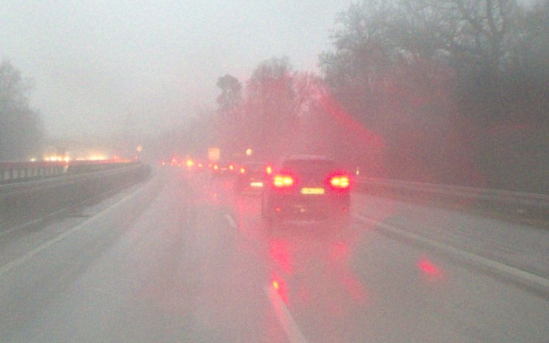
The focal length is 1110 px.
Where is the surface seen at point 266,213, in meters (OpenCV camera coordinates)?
(-0.17, 0.85, 23.46)

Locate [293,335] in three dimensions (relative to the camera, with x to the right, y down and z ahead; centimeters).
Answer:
(16, 136, 966)

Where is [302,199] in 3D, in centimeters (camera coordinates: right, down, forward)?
(61, 56, 2348)

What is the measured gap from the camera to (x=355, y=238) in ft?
77.3

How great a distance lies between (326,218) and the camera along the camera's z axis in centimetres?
2352

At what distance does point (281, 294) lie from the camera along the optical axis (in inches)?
503

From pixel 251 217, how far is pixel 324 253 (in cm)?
171

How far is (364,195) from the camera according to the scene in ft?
77.2

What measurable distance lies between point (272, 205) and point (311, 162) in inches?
46.8

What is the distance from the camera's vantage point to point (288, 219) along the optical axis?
2354 cm

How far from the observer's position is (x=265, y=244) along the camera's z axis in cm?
2346

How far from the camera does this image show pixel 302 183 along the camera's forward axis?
23.5 metres

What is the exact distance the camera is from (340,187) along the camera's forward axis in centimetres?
2342

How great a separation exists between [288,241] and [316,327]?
13.7 m

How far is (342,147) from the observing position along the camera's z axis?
2350cm

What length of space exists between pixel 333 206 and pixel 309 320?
13.0 metres
